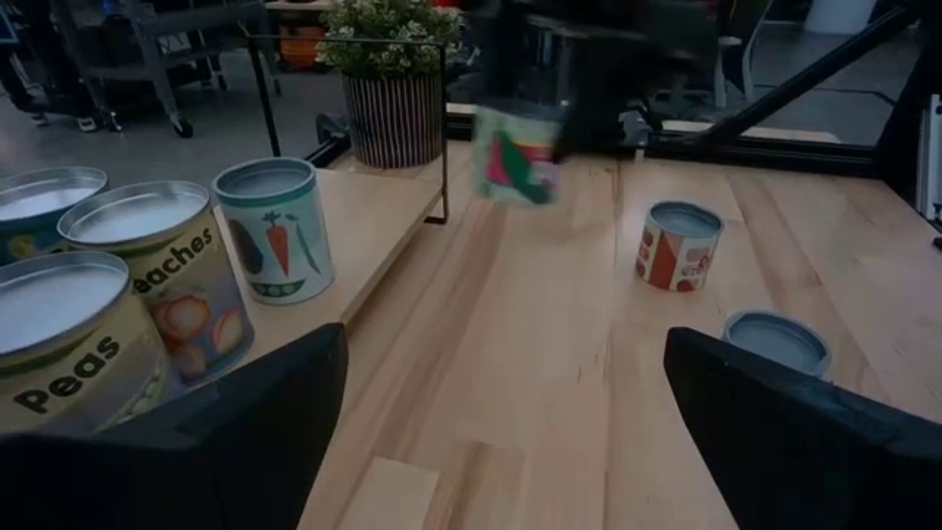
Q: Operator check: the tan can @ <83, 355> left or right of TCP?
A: left
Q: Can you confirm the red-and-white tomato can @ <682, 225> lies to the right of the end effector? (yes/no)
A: Yes.
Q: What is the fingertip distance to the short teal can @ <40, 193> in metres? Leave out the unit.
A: 0.291
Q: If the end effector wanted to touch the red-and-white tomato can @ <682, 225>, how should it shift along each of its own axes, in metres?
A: right by 0.170, down by 0.050 and forward by 0.307
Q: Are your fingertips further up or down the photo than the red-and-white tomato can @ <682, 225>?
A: Down.
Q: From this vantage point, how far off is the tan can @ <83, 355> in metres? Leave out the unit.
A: 0.174
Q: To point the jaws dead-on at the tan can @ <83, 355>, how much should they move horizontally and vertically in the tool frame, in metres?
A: left by 0.155 and down by 0.034
